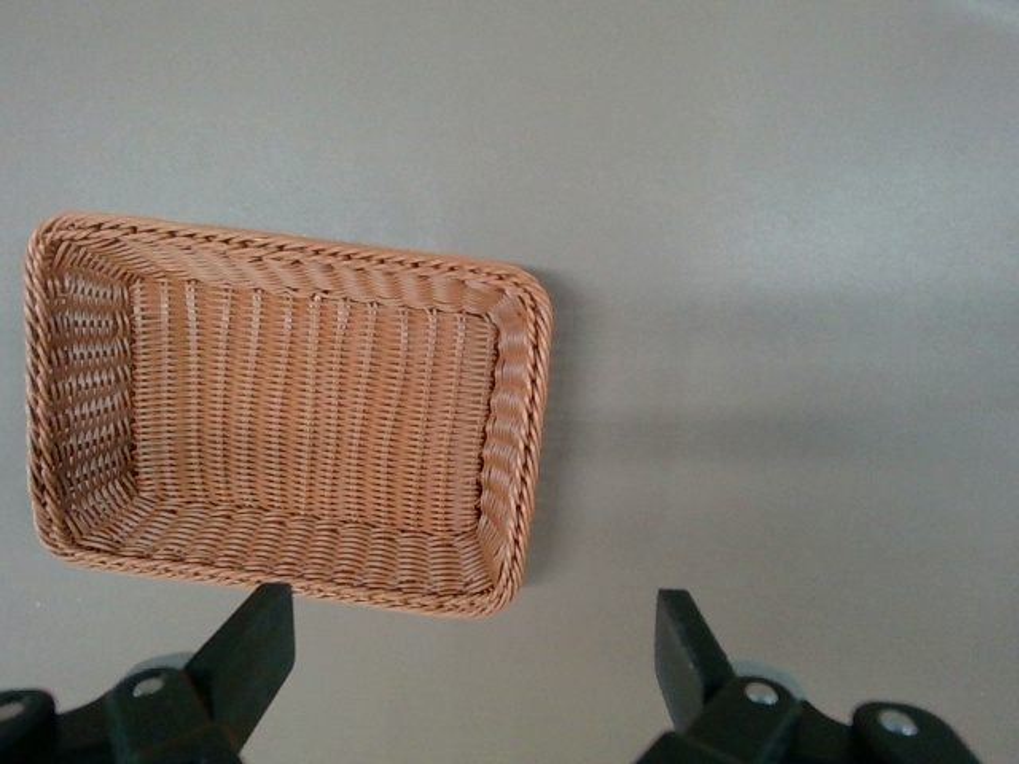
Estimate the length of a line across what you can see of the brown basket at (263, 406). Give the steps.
True span ≈ 34.4 cm
Edge pixels: (28, 381), (538, 448)
Span in pixels = √((538 − 28)² + (448 − 381)²) = 514 px
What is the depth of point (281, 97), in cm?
43.5
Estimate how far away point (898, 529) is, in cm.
48.3
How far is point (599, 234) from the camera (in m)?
0.45
